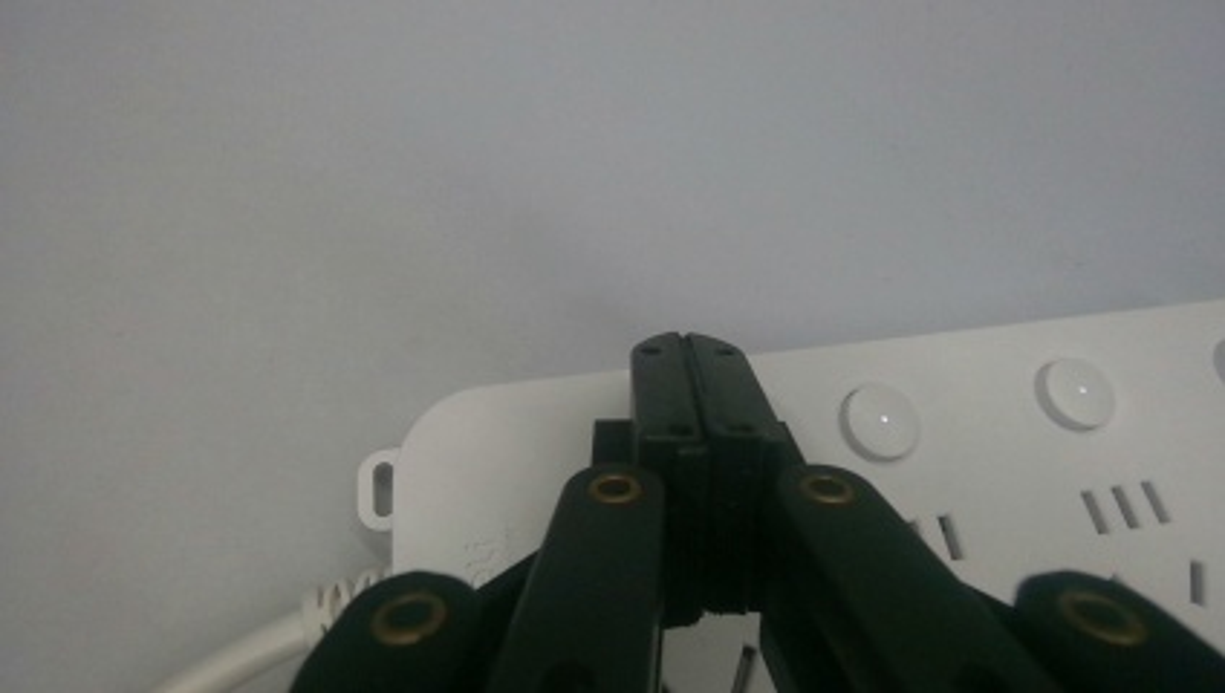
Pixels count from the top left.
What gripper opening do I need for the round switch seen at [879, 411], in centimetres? 1.5 centimetres
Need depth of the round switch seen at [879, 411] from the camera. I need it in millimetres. 122 millimetres
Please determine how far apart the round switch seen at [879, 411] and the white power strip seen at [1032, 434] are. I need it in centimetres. 3.2 centimetres
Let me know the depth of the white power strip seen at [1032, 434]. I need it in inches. 4.9 inches
